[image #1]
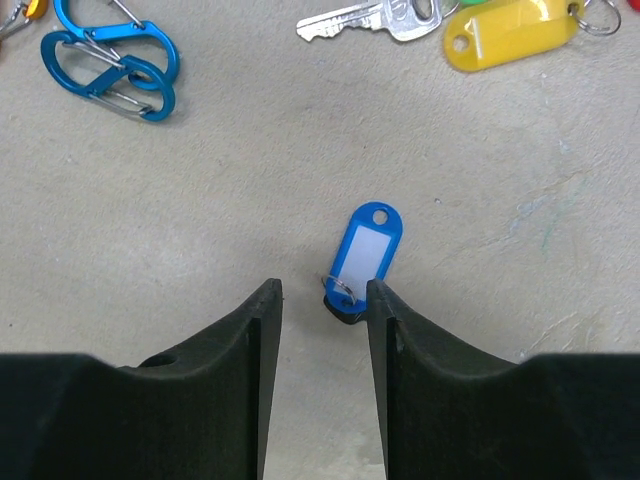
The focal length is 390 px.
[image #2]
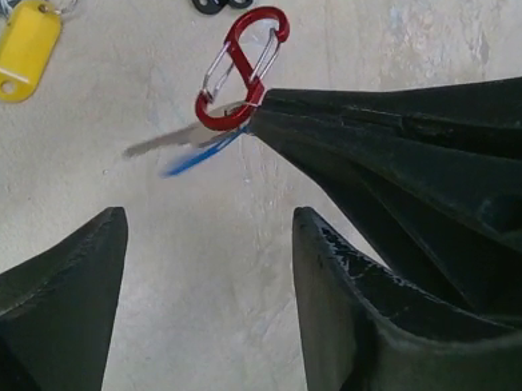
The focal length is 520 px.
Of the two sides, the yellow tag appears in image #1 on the right.
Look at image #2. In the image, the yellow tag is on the left.
